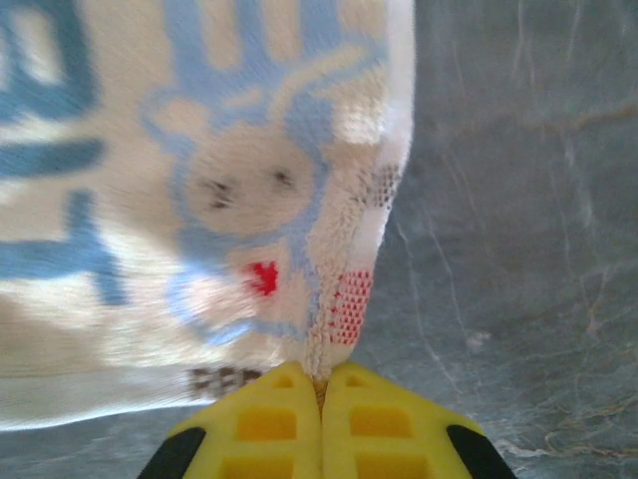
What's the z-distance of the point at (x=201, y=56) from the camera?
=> 0.095 m
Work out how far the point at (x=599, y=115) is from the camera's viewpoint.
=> 0.090 m
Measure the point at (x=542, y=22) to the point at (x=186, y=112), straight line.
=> 0.087 m
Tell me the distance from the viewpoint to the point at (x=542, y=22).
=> 0.087 m
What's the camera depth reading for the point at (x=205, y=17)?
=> 0.093 m
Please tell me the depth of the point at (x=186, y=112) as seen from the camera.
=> 0.098 m
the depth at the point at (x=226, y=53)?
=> 0.094 m
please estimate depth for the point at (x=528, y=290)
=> 0.100 m
